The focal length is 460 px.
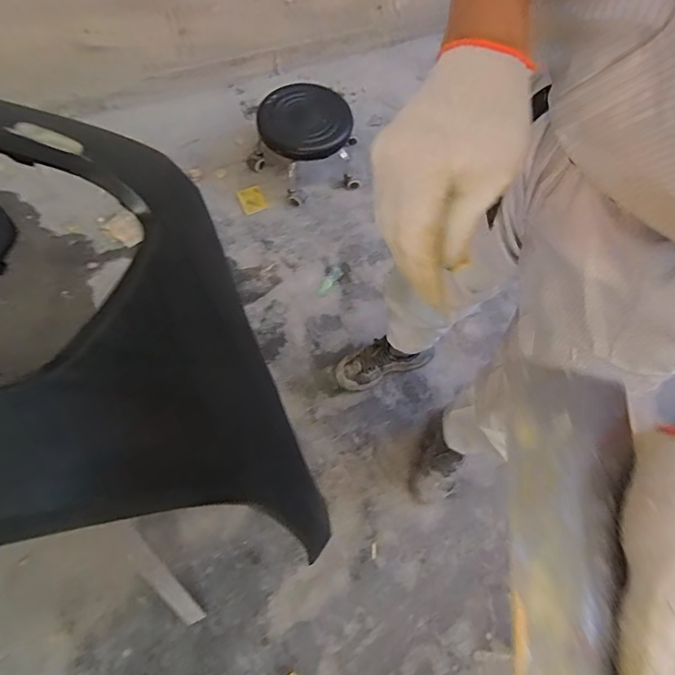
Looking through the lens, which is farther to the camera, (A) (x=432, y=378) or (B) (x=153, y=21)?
(B) (x=153, y=21)

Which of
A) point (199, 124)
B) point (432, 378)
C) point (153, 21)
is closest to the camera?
point (432, 378)

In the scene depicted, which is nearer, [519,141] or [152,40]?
[519,141]

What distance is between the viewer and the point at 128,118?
5.271 ft

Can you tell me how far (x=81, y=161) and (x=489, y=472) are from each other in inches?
41.91

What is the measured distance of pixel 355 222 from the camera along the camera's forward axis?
148.9 cm

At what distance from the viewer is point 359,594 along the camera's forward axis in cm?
109.6

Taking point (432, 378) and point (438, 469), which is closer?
point (438, 469)

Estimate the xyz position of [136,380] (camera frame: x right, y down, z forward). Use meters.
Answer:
(-0.178, 0.037, 0.438)

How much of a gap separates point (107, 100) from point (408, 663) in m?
1.841

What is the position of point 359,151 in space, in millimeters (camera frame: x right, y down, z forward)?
(81, -641, 1552)

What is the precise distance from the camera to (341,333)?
134.4cm

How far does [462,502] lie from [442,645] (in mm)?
303

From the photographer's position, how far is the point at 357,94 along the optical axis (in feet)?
5.530

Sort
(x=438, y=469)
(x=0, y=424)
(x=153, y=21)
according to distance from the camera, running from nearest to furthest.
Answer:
(x=0, y=424), (x=438, y=469), (x=153, y=21)

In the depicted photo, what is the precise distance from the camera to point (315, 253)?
1.451 meters

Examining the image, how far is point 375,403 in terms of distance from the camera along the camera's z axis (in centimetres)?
126.7

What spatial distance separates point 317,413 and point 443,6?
1.641m

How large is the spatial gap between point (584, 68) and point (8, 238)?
1.559 feet

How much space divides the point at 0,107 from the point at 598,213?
1.857 feet

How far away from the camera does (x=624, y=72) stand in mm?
274

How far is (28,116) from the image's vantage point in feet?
1.502

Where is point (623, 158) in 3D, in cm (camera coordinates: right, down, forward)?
(19.8, -12.4, 29.9)
